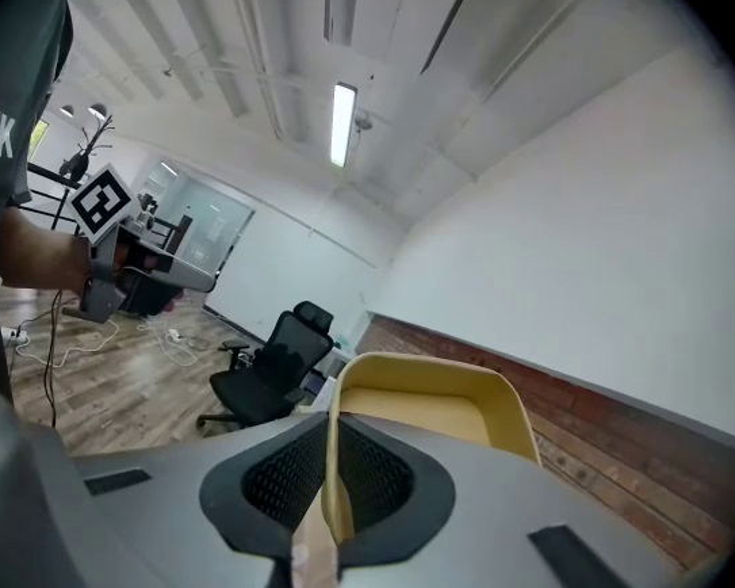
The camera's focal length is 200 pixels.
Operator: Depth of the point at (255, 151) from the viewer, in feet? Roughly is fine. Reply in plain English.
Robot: The depth at the point at (255, 151) is 10 feet.
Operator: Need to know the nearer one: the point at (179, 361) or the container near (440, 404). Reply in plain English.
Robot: Of the point at (179, 361) and the container near (440, 404), the shallower in depth is the container near (440, 404).
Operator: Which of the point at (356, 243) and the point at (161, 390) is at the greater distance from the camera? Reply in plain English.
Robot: Seen from the camera, of the point at (356, 243) and the point at (161, 390) the further one is the point at (356, 243).
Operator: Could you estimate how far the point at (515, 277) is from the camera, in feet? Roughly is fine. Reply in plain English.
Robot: The camera sees the point at (515, 277) at a depth of 3 feet.
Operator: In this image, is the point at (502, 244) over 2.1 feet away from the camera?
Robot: yes
